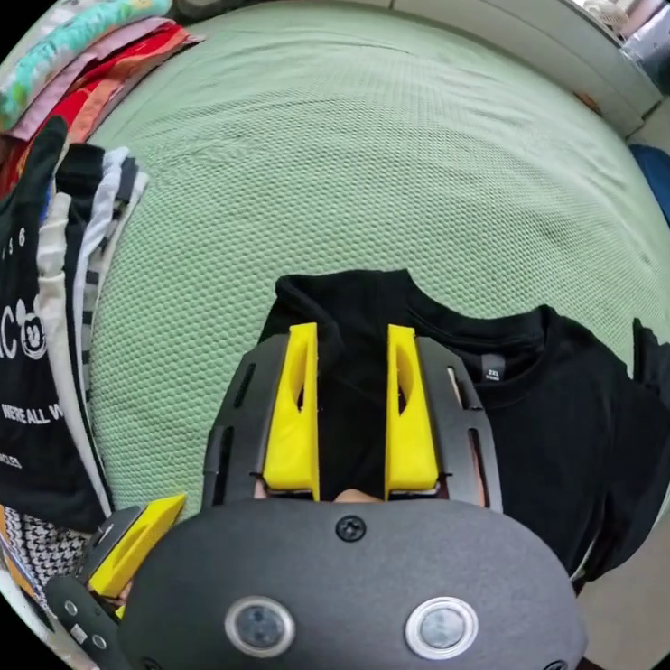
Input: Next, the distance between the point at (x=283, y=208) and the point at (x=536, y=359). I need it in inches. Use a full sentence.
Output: The segment joining the point at (x=283, y=208) and the point at (x=536, y=359) has a length of 10.2 in.
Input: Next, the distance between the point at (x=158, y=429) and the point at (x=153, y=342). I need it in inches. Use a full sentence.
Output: The segment joining the point at (x=158, y=429) and the point at (x=153, y=342) has a length of 2.7 in.
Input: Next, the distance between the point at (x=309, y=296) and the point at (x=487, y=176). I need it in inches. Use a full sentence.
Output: The segment joining the point at (x=309, y=296) and the point at (x=487, y=176) has a length of 9.6 in.
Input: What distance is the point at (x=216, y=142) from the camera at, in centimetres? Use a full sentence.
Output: The point at (x=216, y=142) appears at a camera distance of 21.3 cm.
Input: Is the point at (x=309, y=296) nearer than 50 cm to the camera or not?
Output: yes
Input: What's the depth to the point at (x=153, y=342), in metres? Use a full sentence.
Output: The point at (x=153, y=342) has a depth from the camera of 0.175 m.
